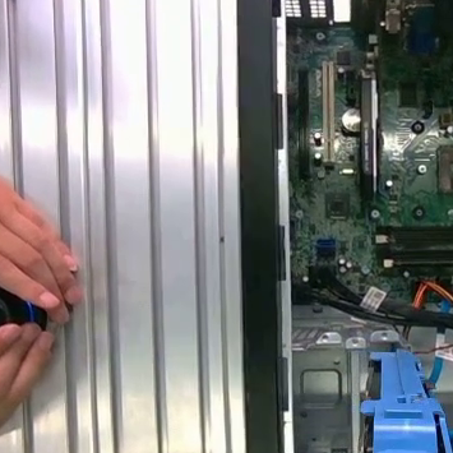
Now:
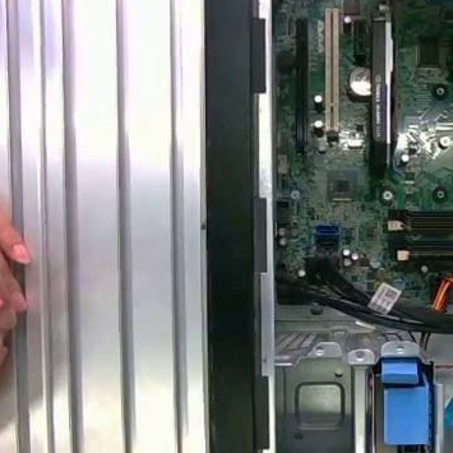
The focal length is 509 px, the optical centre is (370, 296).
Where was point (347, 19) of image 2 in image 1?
[341, 69]
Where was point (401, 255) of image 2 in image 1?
[386, 263]
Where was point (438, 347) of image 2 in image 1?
[417, 337]
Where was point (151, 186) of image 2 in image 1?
[178, 206]
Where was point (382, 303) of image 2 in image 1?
[371, 302]
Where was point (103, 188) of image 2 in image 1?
[138, 207]
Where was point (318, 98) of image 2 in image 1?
[317, 135]
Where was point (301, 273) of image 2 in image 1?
[305, 279]
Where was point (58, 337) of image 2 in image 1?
[100, 334]
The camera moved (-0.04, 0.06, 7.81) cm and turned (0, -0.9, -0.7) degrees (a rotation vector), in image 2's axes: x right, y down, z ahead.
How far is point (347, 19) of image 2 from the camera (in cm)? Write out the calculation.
In image 1: (341, 69)
Lens distortion: small
Without the rotation = (341, 69) rotated by (0, 0.9, 0.7) degrees = (352, 69)
Shift in y = 69 - 19 = 50 px
Pixels from centre = 69 - 296 = -227 px
Depth = (focal length * move down - pixels from centre * move ahead) / shift = (509 * 0.06 - (-227) * 7.81) / 50 = (30.54 - (-1772.87)) / 50 = 1803.41 / 50 = 36.1 cm
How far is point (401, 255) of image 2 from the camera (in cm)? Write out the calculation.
In image 1: (386, 263)
Lens distortion: small
Without the rotation = (386, 263) rotated by (0, 0.9, 0.7) degrees = (394, 263)
Shift in y = 263 - 255 = 8 px, too small to triangulate
Estimated depth ~ 34.7 cm
